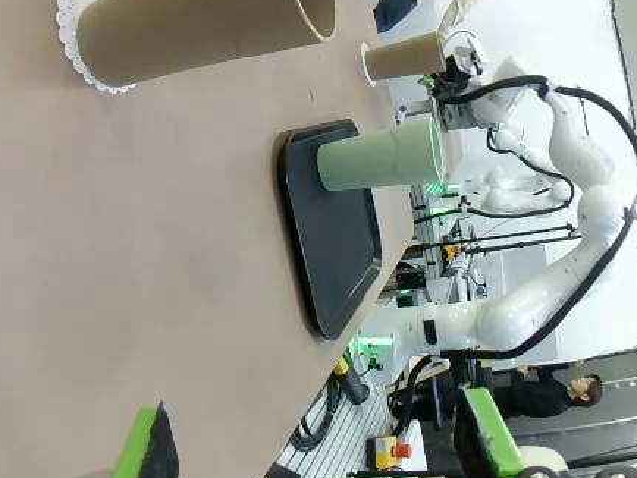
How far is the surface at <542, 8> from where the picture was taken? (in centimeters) 316.9
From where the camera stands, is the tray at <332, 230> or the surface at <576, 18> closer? tray at <332, 230>
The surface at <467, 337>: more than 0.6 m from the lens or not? Yes
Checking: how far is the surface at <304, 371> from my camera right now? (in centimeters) 59.5
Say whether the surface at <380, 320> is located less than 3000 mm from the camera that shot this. Yes
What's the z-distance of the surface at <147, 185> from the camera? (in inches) 14.9
